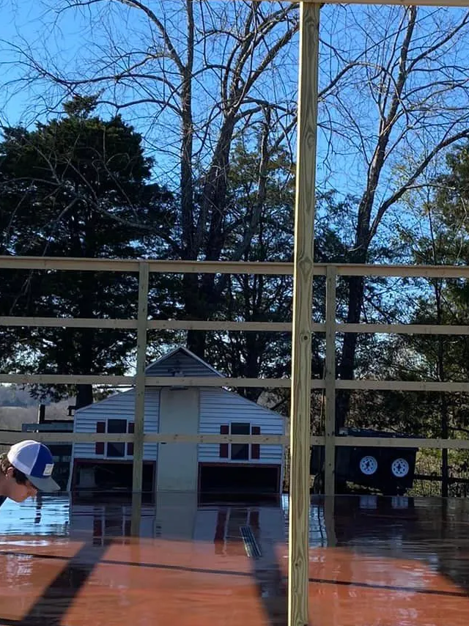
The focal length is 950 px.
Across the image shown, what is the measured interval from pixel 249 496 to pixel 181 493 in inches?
33.3

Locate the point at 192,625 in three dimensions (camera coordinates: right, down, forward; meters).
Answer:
(-0.19, 1.44, 4.34)

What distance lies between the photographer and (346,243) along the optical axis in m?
16.8

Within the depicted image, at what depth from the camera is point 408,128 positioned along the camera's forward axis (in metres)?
14.1

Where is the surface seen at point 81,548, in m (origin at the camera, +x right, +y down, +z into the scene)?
(-1.03, 1.59, 6.37)

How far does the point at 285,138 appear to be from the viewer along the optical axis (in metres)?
14.7

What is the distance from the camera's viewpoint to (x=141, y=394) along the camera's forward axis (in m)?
8.81

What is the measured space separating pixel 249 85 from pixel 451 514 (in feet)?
25.6

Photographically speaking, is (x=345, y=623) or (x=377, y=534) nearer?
(x=345, y=623)

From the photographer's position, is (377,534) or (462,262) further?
(462,262)

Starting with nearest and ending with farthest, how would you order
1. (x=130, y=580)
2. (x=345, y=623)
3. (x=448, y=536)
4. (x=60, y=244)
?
(x=345, y=623) < (x=130, y=580) < (x=448, y=536) < (x=60, y=244)

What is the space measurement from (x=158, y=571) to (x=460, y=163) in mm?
10331

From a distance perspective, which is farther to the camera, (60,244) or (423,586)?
(60,244)

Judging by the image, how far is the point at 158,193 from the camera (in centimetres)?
1644

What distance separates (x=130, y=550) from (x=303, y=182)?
345 cm

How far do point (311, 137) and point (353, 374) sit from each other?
39.5 feet

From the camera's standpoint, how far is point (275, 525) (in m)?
7.80

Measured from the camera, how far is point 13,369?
55.7ft

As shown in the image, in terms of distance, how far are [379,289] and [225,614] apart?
508 inches

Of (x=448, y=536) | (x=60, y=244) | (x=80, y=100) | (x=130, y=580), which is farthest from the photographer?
(x=60, y=244)

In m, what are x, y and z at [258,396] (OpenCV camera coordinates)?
(0.39, 1.38, 15.53)

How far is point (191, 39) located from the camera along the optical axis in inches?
568

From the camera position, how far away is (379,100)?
14051mm
